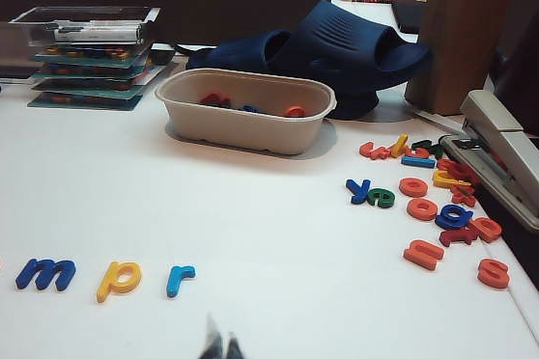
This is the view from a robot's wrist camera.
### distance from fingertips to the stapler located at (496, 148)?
I estimate 380 millimetres.

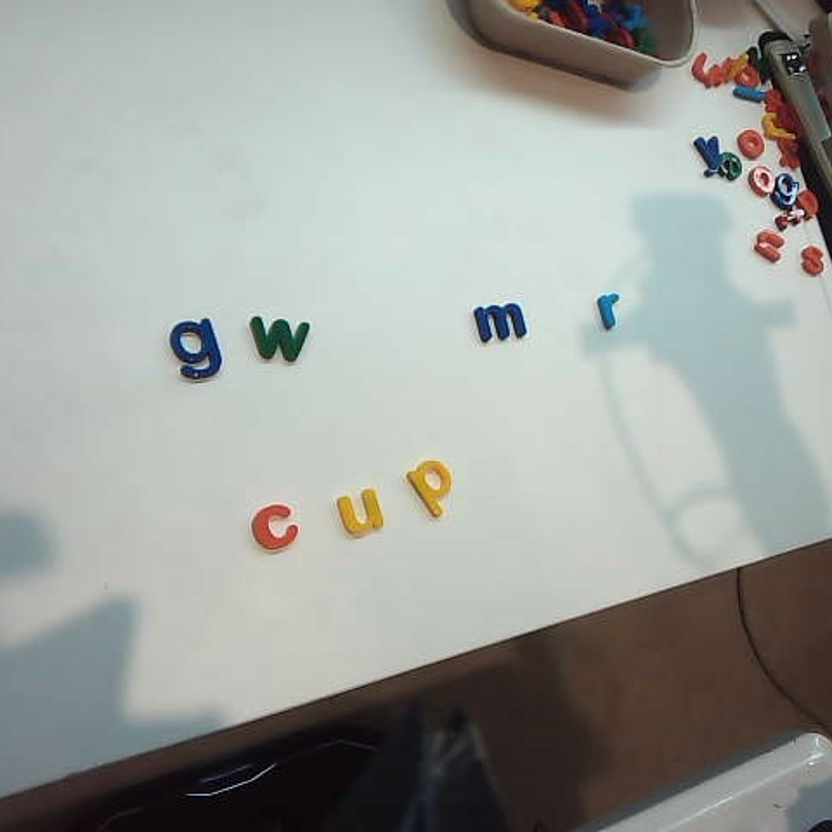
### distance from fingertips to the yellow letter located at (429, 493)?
I estimate 380 millimetres.

